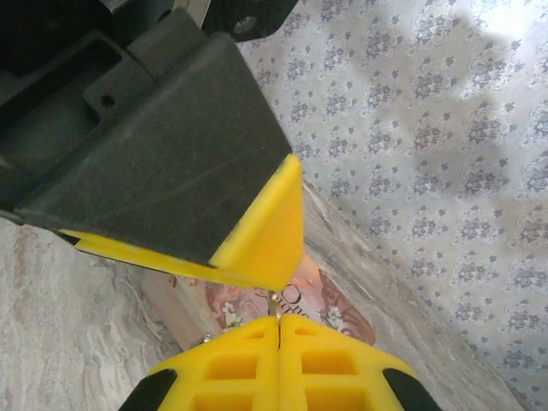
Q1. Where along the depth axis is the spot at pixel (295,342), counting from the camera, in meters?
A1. 0.074

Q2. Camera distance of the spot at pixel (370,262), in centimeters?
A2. 65.4

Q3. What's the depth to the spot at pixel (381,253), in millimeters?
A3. 658

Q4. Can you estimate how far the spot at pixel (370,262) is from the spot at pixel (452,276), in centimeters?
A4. 14.5

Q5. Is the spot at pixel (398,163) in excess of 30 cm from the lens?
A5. yes

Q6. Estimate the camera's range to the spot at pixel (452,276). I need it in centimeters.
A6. 59.5

